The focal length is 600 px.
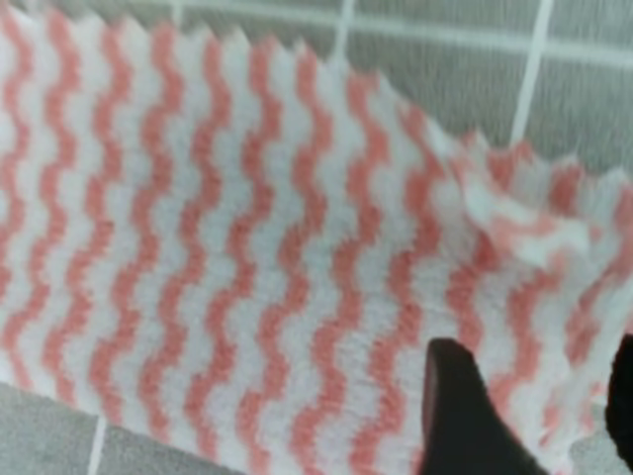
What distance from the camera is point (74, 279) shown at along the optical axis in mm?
166

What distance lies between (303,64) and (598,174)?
0.247 feet

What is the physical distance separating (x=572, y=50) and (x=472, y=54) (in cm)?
2.2

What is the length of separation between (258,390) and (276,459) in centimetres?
1.7

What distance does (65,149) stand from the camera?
0.555 ft

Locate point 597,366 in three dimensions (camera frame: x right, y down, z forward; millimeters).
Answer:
(66, 25, 136)

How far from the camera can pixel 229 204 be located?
158 millimetres

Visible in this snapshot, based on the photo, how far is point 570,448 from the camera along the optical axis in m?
0.14

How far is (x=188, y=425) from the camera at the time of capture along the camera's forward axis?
15.4 centimetres

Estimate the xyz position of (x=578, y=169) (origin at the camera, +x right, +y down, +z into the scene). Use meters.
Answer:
(0.062, -0.019, 0.138)

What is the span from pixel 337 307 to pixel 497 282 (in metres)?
0.04

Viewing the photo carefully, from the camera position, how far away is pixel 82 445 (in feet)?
0.57

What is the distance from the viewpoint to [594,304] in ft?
0.45

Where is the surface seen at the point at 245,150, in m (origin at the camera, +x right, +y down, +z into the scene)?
(-0.016, -0.027, 0.156)

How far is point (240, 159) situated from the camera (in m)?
0.16

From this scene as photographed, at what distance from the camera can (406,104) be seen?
148 millimetres

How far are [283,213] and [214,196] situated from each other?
2.0cm

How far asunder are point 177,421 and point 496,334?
82 millimetres
